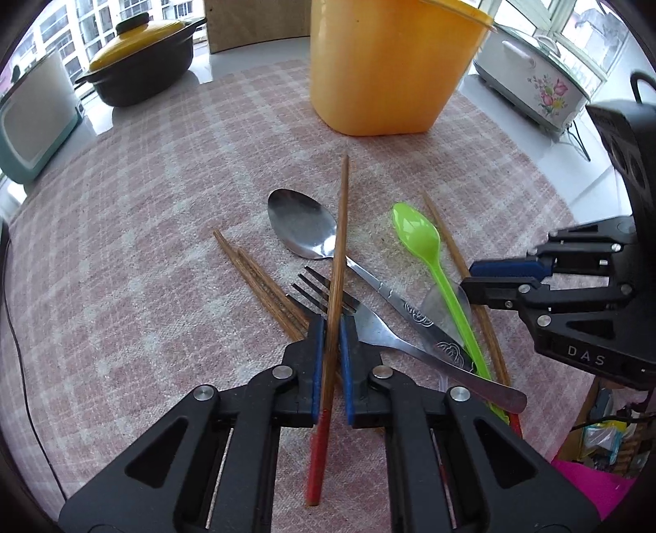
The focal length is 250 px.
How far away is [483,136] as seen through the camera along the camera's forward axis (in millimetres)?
242

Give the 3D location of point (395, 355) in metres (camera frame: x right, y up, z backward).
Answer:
(0.038, -0.055, -0.132)

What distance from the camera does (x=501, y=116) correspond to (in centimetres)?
29.1

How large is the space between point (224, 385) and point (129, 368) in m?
0.065

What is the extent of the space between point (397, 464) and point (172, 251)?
16.0 centimetres

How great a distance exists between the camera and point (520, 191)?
0.208m

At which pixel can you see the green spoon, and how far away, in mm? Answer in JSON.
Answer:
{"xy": [414, 232], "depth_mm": 143}

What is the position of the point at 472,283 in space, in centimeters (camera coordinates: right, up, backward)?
(8.8, -1.5, -13.6)

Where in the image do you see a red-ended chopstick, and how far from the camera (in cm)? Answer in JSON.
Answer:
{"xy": [342, 213], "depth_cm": 15.4}

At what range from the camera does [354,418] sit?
6.4cm

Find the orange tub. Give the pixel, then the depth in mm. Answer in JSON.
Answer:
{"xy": [381, 70], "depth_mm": 135}

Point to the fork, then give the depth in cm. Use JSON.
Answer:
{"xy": [369, 324], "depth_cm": 13.6}

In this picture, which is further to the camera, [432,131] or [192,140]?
[432,131]

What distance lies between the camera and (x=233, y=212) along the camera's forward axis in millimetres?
156

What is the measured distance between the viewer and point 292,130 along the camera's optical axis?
0.640 ft

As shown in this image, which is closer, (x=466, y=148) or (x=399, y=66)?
(x=399, y=66)

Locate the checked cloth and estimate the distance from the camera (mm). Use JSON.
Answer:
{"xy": [143, 205], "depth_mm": 150}

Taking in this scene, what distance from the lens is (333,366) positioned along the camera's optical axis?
0.112 metres

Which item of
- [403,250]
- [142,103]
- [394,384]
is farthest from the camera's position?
[142,103]

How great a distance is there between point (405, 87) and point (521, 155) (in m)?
0.217

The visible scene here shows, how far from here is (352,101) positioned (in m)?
0.164

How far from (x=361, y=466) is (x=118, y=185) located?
27.1 centimetres

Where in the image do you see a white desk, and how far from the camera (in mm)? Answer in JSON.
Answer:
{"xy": [246, 53], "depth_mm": 275}
